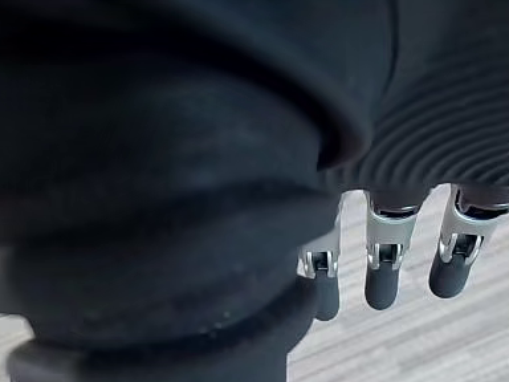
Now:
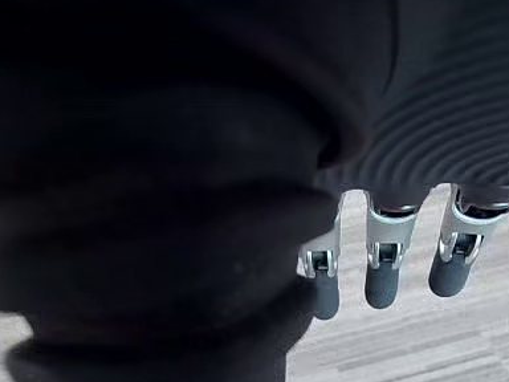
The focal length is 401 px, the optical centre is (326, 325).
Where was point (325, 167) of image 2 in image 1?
on the gripper
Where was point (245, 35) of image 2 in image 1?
on the gripper
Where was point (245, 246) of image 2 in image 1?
on the gripper
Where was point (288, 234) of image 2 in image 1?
on the gripper
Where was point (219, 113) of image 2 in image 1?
on the gripper
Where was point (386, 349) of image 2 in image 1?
out of view
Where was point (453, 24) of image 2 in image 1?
on the gripper
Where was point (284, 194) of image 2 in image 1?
on the gripper
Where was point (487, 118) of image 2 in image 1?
on the gripper
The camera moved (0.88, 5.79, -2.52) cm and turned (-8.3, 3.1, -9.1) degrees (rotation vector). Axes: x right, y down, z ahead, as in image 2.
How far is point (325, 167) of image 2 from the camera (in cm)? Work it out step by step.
Match in image 1: it moves with the camera, so can't triangulate
Depth ≈ 5.5 cm
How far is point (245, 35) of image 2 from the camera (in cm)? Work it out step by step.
Match in image 1: it moves with the camera, so can't triangulate
Depth ≈ 4.0 cm
